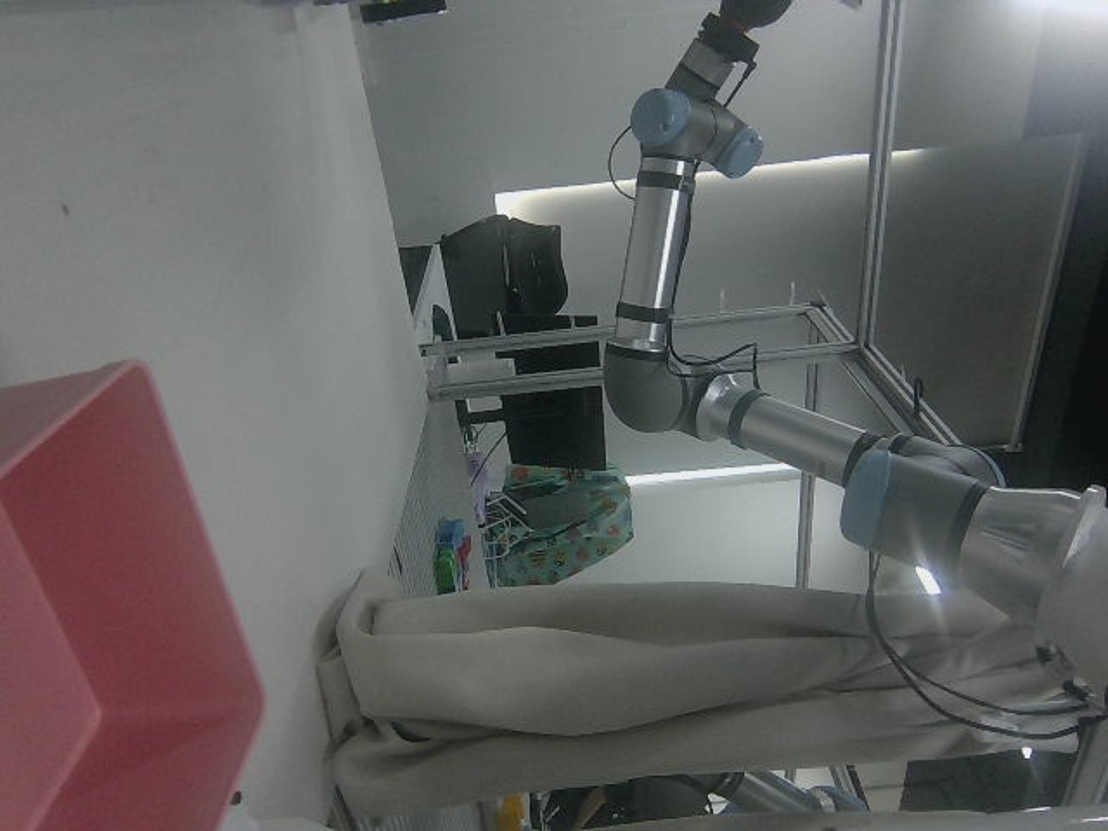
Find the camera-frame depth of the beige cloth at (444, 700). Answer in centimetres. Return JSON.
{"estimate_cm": 85.9}

